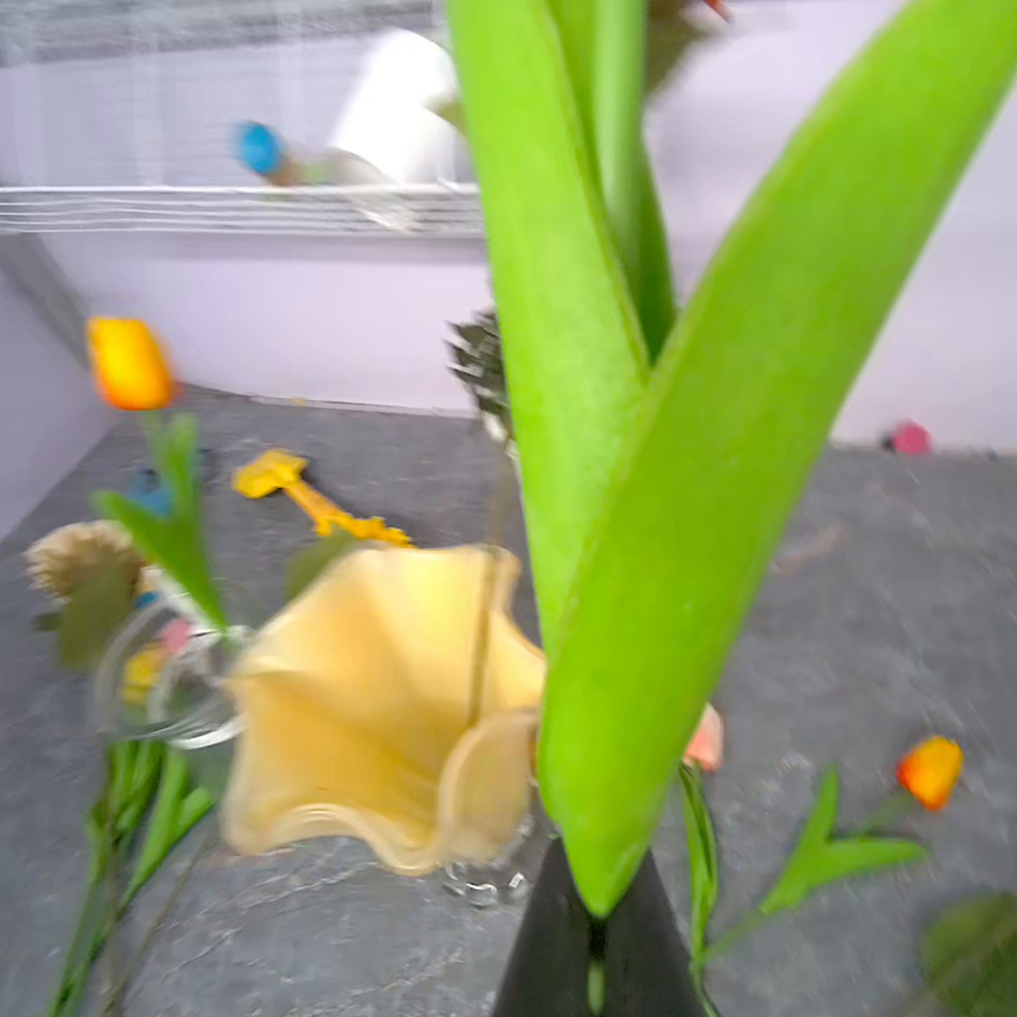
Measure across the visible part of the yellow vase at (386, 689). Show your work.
Actual size ≈ 13.5 cm
Opposite edges: (378, 855), (393, 549)
Apparent size = √((393 − 378)² + (855 − 549)²) = 306 px
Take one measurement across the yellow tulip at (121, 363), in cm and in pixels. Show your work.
Actual size ≈ 3.4 cm
Opposite edges: (92, 366), (163, 359)
Apparent size = √((163 − 92)² + (366 − 359)²) = 71 px
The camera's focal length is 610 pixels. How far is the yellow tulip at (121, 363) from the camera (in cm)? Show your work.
Distance from the camera = focal length × actual size ÷ apparent size = 610 × 3.4 ÷ 71 = 29.2 cm
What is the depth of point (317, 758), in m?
0.28
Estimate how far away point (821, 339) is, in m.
0.06
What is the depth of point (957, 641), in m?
0.49
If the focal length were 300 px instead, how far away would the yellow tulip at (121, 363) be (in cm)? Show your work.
Distance from the camera = focal length × actual size ÷ apparent size = 300 × 3.4 ÷ 71 = 14.4 cm
